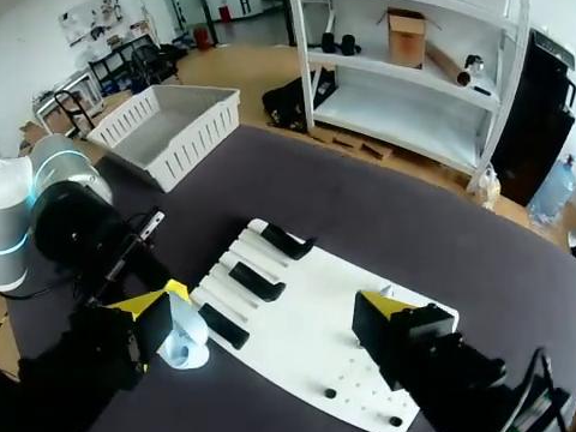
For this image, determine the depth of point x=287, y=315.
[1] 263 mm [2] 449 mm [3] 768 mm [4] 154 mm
1

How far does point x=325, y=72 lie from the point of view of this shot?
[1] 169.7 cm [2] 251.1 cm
1

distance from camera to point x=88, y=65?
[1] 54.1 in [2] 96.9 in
2

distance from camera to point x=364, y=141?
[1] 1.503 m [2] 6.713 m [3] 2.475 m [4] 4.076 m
1

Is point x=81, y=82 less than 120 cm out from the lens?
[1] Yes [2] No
2

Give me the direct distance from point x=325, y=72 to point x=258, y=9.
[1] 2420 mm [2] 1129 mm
1

